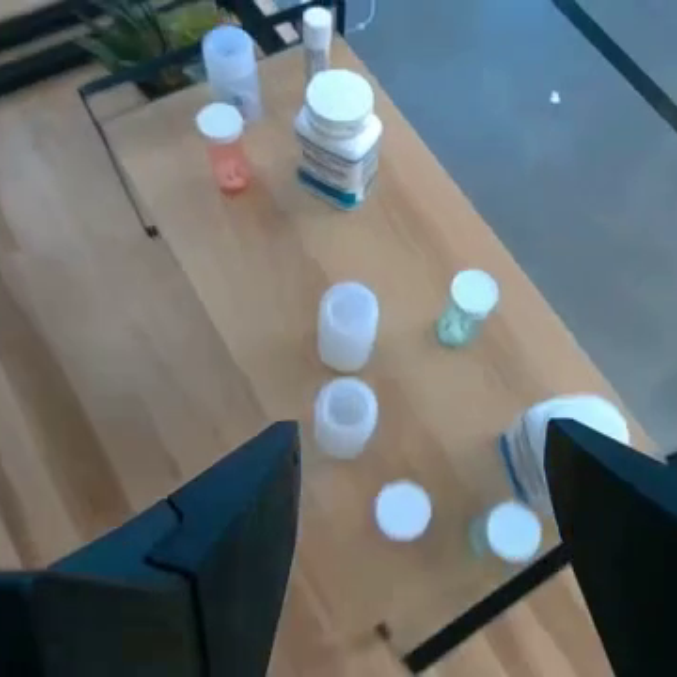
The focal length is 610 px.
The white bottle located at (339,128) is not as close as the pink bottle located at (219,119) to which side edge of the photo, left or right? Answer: left
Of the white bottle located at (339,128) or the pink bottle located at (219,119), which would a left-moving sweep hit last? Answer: the pink bottle
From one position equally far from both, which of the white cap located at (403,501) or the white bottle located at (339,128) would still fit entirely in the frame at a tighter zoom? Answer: the white cap
